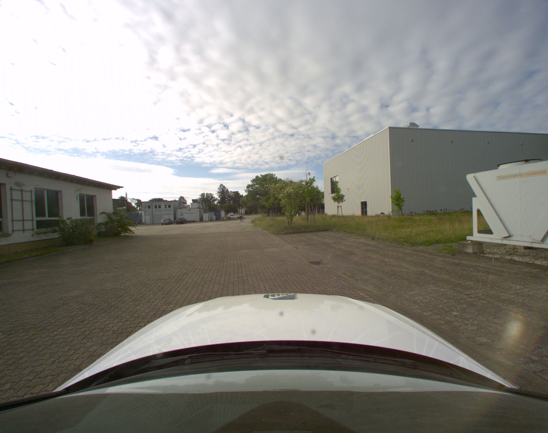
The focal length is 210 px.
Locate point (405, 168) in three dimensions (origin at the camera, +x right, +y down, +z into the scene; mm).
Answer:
(21465, -7716, 33027)

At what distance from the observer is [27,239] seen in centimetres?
1022

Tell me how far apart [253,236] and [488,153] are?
47113mm

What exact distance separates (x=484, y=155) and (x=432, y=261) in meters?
46.2

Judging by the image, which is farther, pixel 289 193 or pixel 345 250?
pixel 289 193

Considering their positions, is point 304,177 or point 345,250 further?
point 304,177

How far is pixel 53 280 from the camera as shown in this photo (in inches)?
224

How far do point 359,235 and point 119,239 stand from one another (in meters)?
16.5

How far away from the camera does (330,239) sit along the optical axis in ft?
37.4

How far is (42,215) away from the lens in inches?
448

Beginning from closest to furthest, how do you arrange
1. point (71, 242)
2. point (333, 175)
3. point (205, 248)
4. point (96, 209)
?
point (205, 248) → point (71, 242) → point (96, 209) → point (333, 175)

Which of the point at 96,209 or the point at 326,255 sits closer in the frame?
the point at 326,255

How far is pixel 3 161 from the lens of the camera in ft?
28.6

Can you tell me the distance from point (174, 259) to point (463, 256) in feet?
31.9

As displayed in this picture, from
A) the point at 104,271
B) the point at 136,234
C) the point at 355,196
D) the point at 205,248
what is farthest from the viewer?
the point at 355,196

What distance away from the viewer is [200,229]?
78.3 feet

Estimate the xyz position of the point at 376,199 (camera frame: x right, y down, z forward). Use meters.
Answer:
(18.25, -2.96, 36.33)

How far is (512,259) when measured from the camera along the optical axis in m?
5.25

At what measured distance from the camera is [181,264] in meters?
7.16

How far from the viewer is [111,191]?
17.2m

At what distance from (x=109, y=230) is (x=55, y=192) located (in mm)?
4227

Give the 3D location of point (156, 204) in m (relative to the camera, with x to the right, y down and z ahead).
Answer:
(-30.47, -3.02, 53.87)

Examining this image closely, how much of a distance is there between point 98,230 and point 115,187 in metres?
4.00
